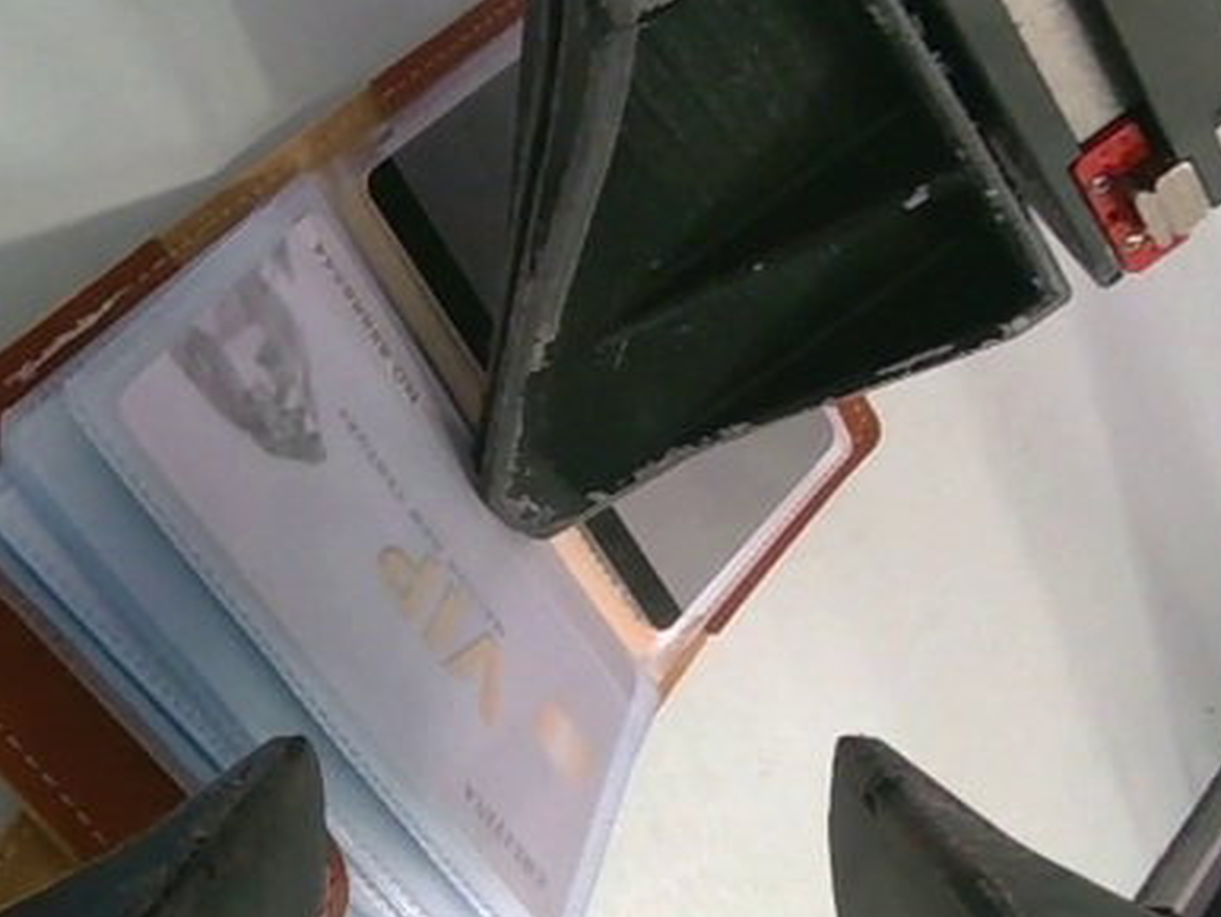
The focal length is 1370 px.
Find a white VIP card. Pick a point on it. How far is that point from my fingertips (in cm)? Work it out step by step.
Where the fingertips would meet: pixel (573, 767), depth ≈ 14.9 cm
White VIP card: pixel (455, 661), depth ≈ 18.4 cm
Ahead = object depth - fingertip depth = 18.4 - 14.9 = 3.5 cm
Right of the fingertips ≈ -1.6 cm
Down from the fingertips ≈ -1.0 cm
Distance = √(ahead² + right² + down²) = √(3.5² + (-1.6)² + (-1.0)²) = 4.0 cm
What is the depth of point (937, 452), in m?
0.286
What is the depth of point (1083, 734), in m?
0.321
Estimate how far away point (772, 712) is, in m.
0.248
